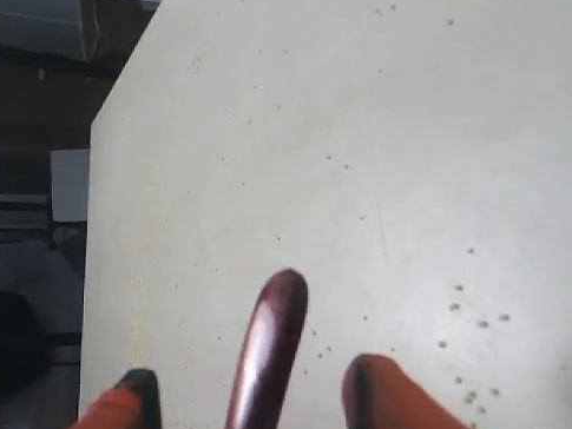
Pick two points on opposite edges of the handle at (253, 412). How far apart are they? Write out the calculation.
Physical size ≈ 1.1 cm
Endpoints: (229, 407), (278, 419)
Apparent size = √((278 − 229)² + (419 − 407)²) = 50 px
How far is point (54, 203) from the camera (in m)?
1.475
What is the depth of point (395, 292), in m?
0.177
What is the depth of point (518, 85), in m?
0.137
